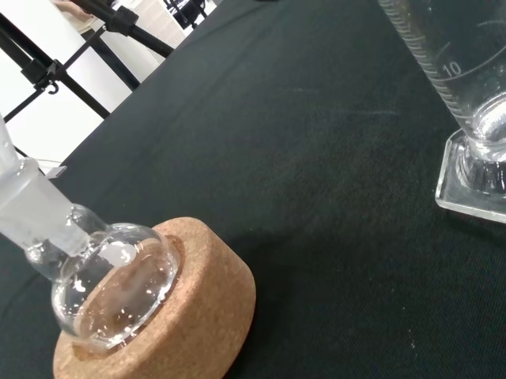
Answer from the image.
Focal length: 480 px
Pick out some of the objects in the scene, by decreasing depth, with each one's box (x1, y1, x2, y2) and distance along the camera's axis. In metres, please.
- black metal tripod: [0, 13, 109, 122]; 0.832 m
- black metal tripod: [71, 0, 174, 58]; 0.726 m
- cork ring stand: [54, 218, 255, 379]; 0.163 m

